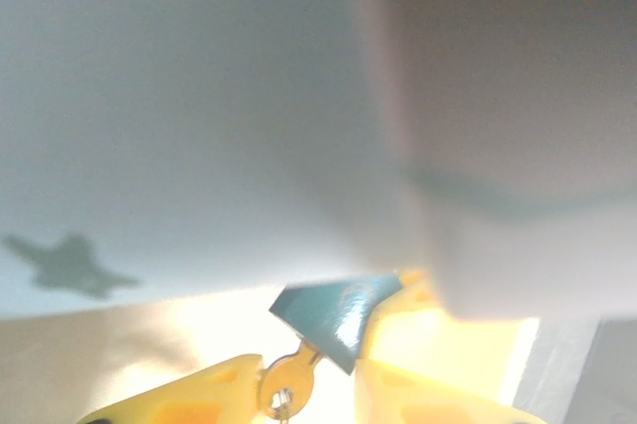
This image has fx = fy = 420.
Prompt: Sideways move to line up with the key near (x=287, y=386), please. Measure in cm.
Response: Left by 0.5 centimeters.

